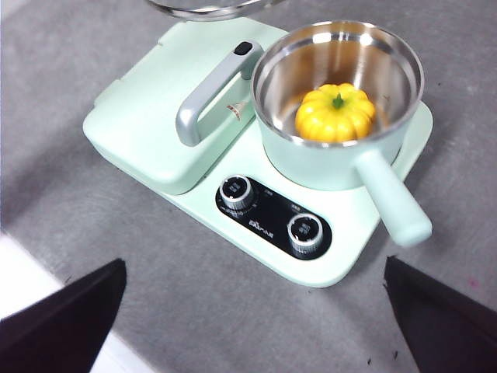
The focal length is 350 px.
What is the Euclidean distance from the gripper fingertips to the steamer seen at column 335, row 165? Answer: roughly 21.6 cm
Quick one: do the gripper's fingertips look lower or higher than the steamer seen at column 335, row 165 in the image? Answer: lower
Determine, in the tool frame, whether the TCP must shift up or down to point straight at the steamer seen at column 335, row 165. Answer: down
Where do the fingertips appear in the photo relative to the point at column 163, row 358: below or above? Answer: above
